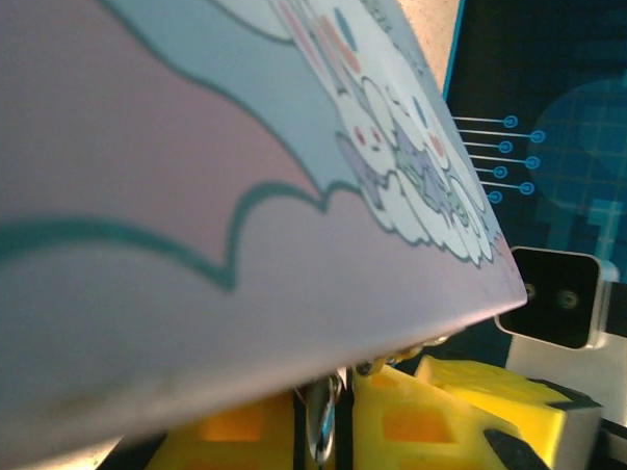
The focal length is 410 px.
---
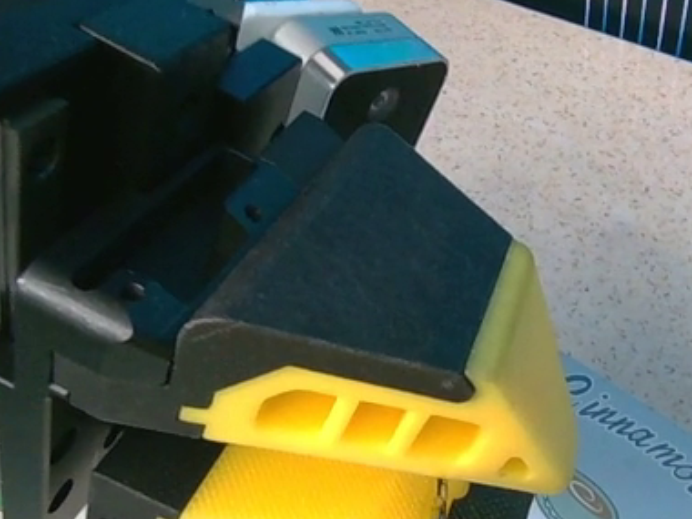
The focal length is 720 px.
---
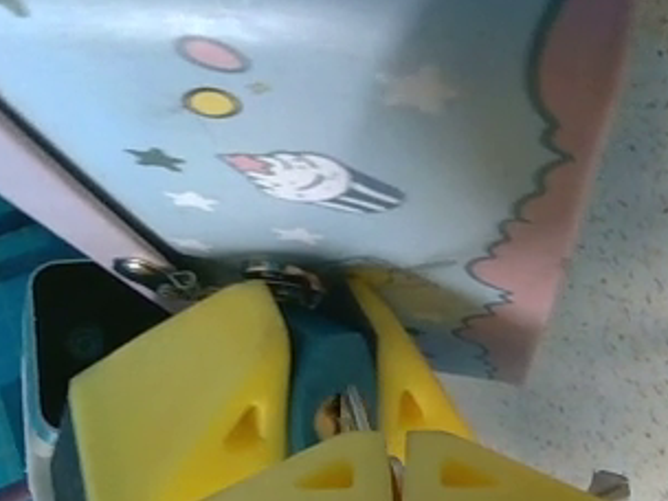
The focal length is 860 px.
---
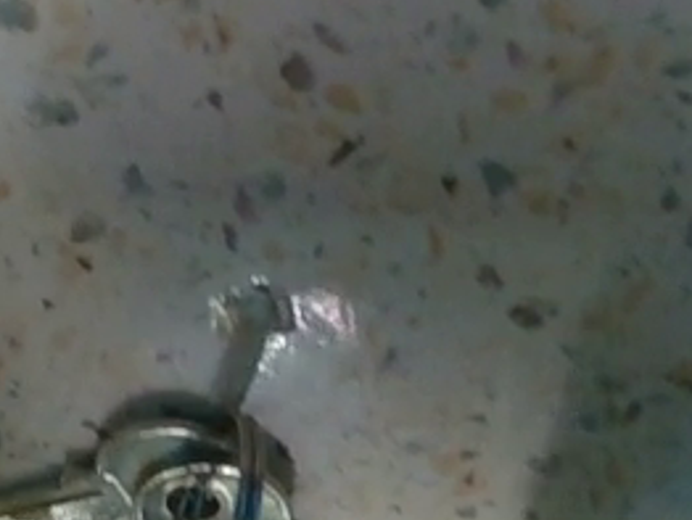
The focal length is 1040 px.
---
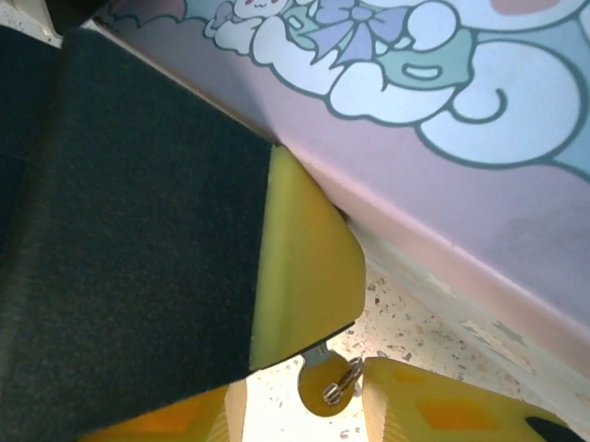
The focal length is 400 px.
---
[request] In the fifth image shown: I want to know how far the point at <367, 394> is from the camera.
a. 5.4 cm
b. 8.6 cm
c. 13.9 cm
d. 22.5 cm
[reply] b.
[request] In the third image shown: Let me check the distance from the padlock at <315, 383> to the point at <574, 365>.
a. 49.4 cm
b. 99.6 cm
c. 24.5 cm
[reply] c.
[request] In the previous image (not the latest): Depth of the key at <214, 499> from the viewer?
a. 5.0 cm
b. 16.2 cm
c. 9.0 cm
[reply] c.
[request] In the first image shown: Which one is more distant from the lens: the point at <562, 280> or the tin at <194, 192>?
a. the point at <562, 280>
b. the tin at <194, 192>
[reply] a.
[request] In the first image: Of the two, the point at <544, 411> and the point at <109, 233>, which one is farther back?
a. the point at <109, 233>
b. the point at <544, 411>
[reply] b.
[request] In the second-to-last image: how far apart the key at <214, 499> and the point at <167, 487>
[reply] 0.4 cm.
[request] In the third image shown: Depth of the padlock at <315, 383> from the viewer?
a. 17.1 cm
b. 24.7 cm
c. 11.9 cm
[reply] c.
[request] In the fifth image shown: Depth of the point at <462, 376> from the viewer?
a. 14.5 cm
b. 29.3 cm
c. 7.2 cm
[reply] a.
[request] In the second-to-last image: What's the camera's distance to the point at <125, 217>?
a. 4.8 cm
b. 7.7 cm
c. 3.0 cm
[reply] b.
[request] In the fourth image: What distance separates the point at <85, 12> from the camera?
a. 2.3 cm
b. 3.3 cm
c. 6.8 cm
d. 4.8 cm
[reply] c.
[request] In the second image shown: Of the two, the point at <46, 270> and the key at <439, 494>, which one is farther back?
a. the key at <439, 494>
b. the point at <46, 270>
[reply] a.
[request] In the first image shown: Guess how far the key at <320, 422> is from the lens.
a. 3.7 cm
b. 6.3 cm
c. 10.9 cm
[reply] b.
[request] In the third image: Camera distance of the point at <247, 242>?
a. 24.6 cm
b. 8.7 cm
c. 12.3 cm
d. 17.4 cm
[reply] c.
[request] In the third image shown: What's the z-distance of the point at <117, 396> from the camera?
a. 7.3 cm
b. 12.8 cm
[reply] b.
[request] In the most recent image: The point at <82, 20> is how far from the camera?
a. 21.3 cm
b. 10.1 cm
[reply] b.
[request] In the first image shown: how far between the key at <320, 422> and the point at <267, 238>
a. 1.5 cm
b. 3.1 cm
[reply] b.
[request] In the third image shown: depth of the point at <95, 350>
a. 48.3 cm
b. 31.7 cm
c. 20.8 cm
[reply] c.
